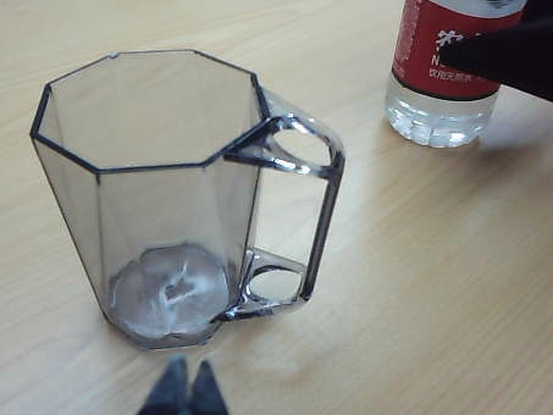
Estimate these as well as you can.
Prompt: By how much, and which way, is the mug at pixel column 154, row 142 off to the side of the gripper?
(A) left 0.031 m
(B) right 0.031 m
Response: A

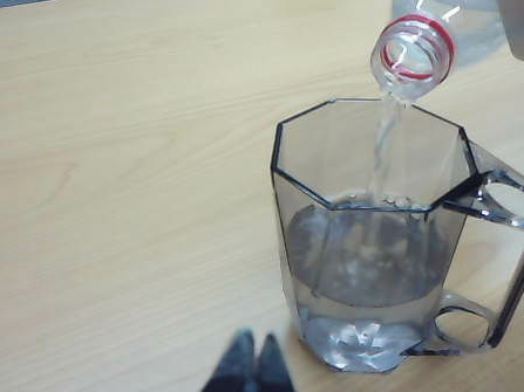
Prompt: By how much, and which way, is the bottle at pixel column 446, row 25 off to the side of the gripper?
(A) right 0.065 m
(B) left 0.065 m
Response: A

